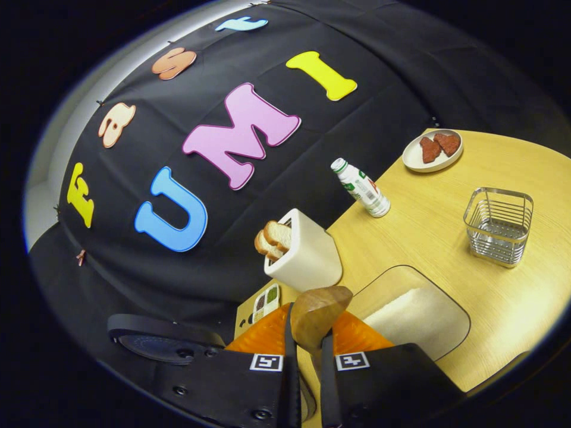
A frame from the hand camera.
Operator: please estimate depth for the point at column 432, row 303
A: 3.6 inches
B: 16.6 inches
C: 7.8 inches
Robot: C
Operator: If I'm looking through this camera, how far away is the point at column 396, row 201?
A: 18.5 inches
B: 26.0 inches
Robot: A
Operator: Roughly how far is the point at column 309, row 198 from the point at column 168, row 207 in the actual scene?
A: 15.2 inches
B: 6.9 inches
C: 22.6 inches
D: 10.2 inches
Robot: C
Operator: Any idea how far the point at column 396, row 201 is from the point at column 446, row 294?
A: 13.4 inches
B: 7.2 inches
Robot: A
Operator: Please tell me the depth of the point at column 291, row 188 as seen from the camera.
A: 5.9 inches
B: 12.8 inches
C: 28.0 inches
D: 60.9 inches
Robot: C
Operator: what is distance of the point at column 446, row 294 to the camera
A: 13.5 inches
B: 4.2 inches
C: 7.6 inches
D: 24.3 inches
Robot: C
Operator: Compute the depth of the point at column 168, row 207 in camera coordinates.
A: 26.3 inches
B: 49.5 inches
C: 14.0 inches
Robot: A
